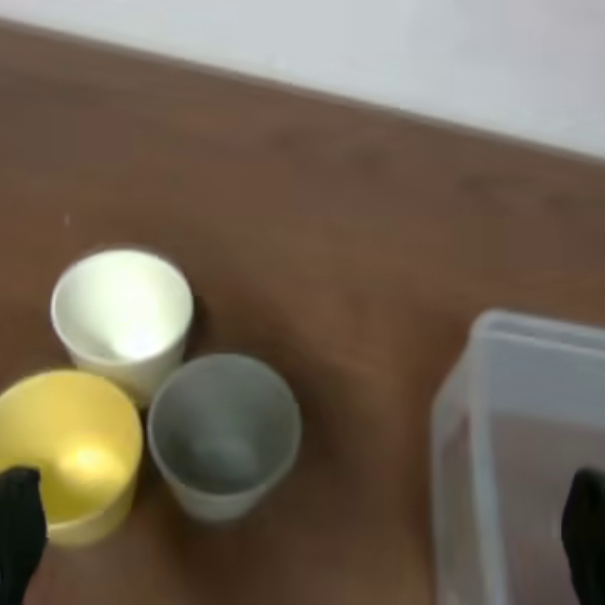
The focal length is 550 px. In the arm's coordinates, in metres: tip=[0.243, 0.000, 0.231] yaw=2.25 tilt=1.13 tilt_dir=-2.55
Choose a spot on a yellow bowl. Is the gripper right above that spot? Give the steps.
Yellow bowl: at (59, 427)
Where the gripper would land: below the picture
Offset right in the picture ≈ -0.094 m
Offset up in the picture ≈ 0.098 m
Picture right, in the arm's axes = (cos(yaw), sin(yaw)) = (cos(2.25), sin(2.25)) = (-0.628, 0.778)
Picture up, in the arm's axes = (-sin(yaw), cos(yaw)) = (-0.778, -0.628)
Move = offset right × picture right + offset up × picture up = -0.094 × (-0.628, 0.778) + 0.098 × (-0.778, -0.628) = (-0.017, -0.135) m
New position = tip + move = (0.243, 0.000) + (-0.017, -0.135) = (0.226, -0.135) m
Distance to move = √((-0.017)² + (-0.135)²) = 0.136 m
Lined up (within 0.02 m)? 0.136 ≥ 0.02, so no
